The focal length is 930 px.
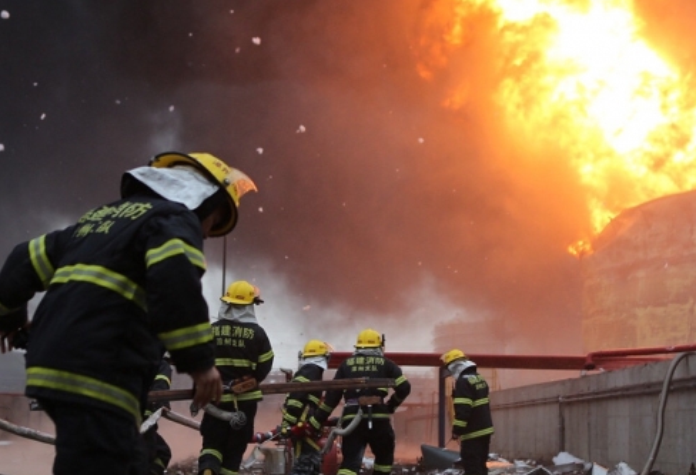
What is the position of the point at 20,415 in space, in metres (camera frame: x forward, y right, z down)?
(27.08, -9.61, 5.23)

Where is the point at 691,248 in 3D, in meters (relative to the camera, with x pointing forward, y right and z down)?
(33.93, 12.37, 0.40)

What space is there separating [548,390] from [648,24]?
1790 cm

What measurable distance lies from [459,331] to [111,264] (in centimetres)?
5218

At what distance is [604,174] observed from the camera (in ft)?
120

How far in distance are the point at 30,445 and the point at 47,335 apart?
2300 cm

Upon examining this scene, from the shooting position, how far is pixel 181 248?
271 cm

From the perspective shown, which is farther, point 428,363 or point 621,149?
point 621,149

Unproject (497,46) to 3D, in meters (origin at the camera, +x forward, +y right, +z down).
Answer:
(30.15, 4.83, -6.22)

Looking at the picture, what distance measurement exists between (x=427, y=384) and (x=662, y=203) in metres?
22.2

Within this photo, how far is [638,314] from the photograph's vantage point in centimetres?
3571

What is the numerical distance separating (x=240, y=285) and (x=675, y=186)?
29.8 meters

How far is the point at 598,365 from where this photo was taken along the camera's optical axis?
15.6 meters

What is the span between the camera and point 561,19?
1125 inches

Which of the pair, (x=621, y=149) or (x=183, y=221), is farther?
(x=621, y=149)

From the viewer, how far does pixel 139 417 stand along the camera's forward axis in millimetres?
2806

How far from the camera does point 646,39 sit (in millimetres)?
29641

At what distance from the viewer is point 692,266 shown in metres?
34.2

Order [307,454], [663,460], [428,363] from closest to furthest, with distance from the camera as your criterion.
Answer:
1. [307,454]
2. [663,460]
3. [428,363]

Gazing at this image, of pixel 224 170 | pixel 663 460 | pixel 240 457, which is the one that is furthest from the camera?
pixel 663 460

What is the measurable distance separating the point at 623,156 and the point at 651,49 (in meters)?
6.10

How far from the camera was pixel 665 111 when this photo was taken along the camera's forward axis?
31.9m

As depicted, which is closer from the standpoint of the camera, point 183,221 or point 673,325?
point 183,221
